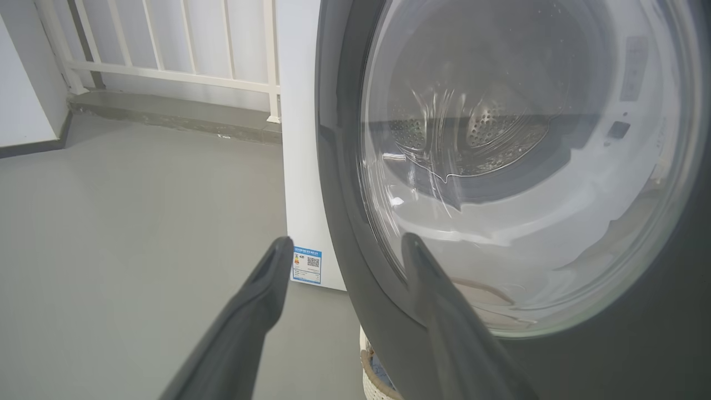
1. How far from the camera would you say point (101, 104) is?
Approx. 1151 mm
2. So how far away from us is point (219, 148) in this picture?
Approx. 1119 mm
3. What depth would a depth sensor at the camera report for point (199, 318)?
Approx. 533 mm
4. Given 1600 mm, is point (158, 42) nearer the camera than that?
Yes
